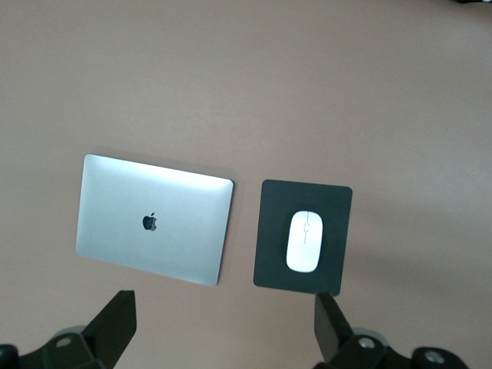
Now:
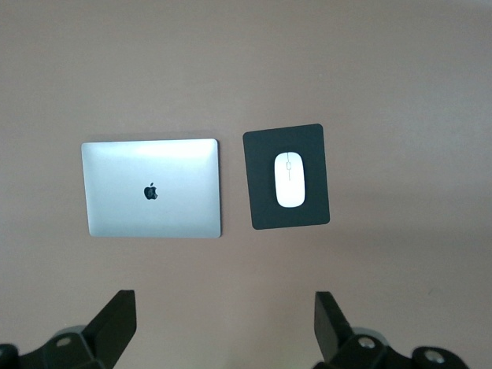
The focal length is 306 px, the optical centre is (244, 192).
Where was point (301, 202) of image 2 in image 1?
[312, 269]
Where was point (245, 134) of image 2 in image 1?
[265, 181]
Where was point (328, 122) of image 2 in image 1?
[359, 187]
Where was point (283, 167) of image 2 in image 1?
[300, 227]
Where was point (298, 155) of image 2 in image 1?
[319, 217]
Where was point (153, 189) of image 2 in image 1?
[152, 219]
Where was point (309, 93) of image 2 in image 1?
[345, 152]
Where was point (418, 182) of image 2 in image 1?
[446, 274]
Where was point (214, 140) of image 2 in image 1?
[230, 181]
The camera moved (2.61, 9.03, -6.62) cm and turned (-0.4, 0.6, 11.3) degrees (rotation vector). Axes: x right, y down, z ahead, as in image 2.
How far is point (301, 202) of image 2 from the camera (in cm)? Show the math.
Match in image 1: (312, 269)
Lens distortion: small
Corrected for the turn = (312, 269) rotated by (0.4, -0.6, -11.3) degrees = (322, 252)
Disparity in y = 252 − 202 = 50 px
Pixels from centre = 252 − 192 = 60 px
Depth = (focal length × move down − pixels from centre × move ahead) / disparity = (306 × 9.03 − 60 × (-6.62)) / 50 = (2763.18 − (-397.2)) / 50 = 3160.38 / 50 = 63.2 cm
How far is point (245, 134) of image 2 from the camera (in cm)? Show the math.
Match in image 1: (265, 181)
Lens distortion: small
Corrected for the turn = (265, 181) rotated by (0.4, -0.6, -11.3) degrees = (259, 175)
Disparity in y = 175 − 134 = 41 px
Pixels from centre = 175 − 192 = -17 px
Depth = (focal length × move down − pixels from centre × move ahead) / disparity = (306 × 9.03 − (-17) × (-6.62)) / 41 = (2763.18 − 112.54) / 41 = 2650.64 / 41 = 64.6 cm
